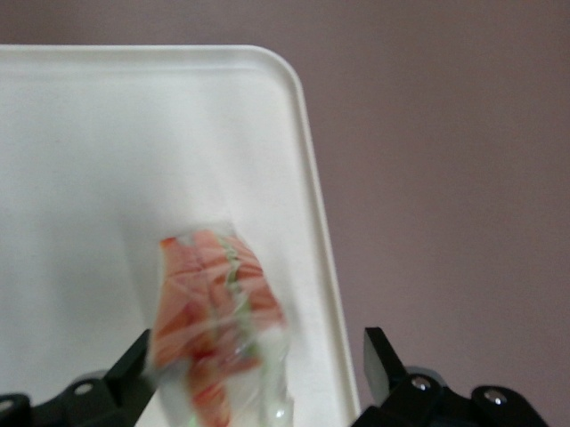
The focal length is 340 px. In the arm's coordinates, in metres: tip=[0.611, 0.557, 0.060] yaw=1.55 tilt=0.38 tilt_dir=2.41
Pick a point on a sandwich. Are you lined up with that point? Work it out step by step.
Sandwich: pixel (218, 325)
Where the gripper would land: (267, 331)
Gap right in the picture ≈ -0.022 m
Gap up in the picture ≈ 0.007 m
Picture right, in the arm's axes = (cos(yaw), sin(yaw)) = (cos(1.55), sin(1.55)) = (0.021, 1.000)
Picture up, in the arm's axes = (-sin(yaw), cos(yaw)) = (-1.000, 0.021)
Move = gap right × picture right + gap up × picture up = -0.022 × (0.021, 1.000) + 0.007 × (-1.000, 0.021) = (-0.007, -0.022) m
Goal = tip + move = (0.611, 0.557) + (-0.007, -0.022) = (0.604, 0.535) m
Distance to move = √((-0.007)² + (-0.022)²) = 0.023 m
Lined up (within 0.02 m)? 0.023 ≥ 0.02, so no
